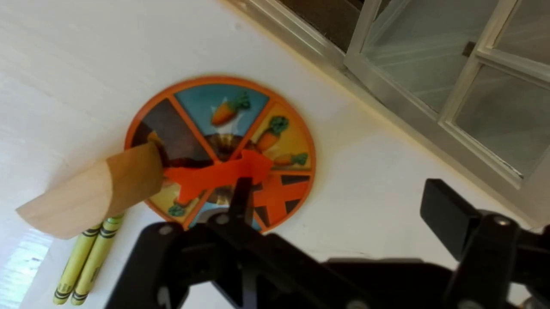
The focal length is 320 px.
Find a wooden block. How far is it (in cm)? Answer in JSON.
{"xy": [121, 180], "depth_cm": 14.0}
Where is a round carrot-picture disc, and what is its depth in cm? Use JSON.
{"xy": [215, 116], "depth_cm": 15.1}
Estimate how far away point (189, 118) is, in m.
0.151
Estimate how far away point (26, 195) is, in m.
0.165
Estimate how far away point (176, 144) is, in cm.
15.7
